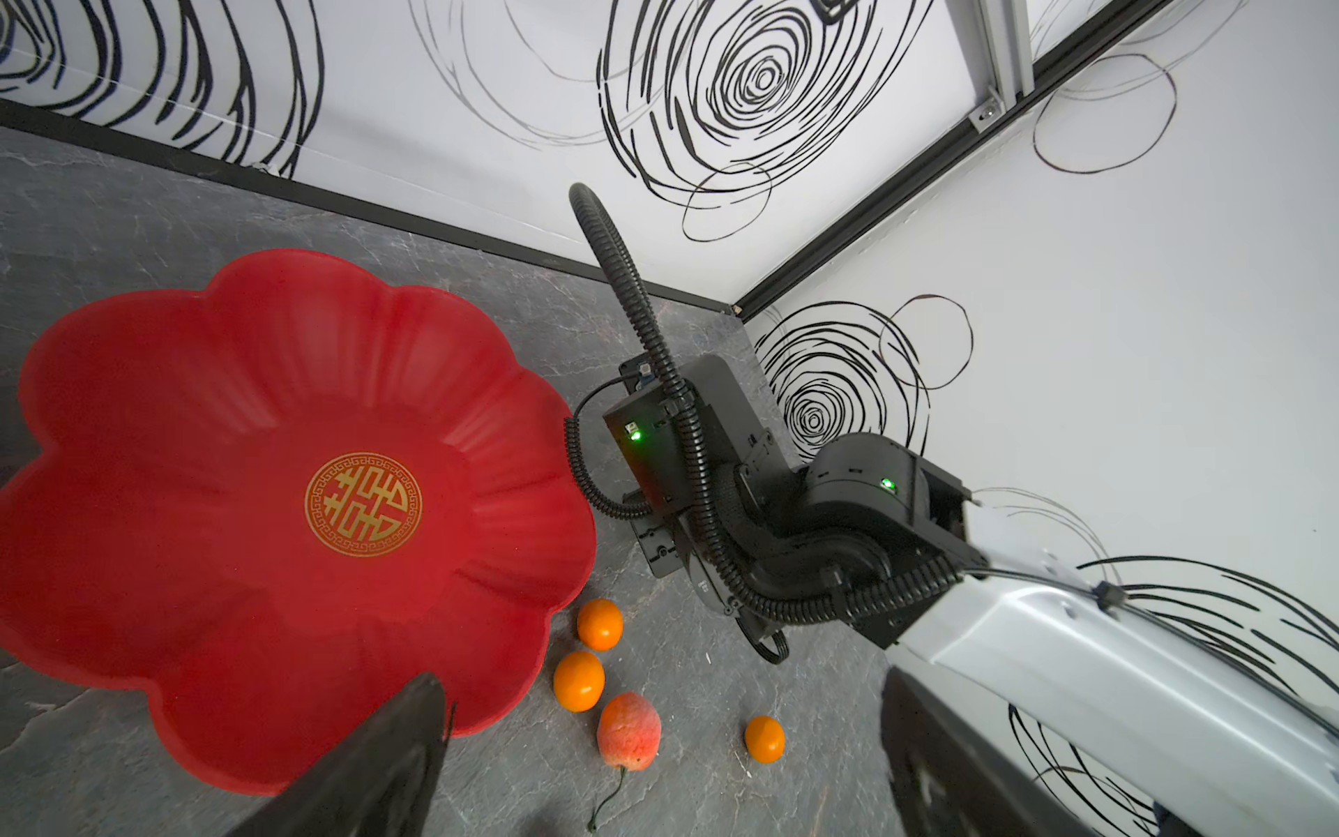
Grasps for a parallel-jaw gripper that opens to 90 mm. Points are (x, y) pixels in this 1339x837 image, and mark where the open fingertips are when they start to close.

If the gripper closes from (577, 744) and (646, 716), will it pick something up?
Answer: Yes

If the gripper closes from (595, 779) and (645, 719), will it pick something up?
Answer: Yes

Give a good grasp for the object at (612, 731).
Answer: [[603, 666], [621, 810]]

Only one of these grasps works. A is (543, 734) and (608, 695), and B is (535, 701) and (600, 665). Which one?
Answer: B

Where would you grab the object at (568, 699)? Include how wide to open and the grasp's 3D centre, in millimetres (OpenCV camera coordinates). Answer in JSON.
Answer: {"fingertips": [[538, 723], [599, 653]], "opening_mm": 60, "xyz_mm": [-62, 161, 309]}

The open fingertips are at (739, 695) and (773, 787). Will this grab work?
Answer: Yes

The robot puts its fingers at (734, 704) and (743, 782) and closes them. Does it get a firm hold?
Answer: No

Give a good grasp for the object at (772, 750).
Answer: [[750, 704], [761, 779]]

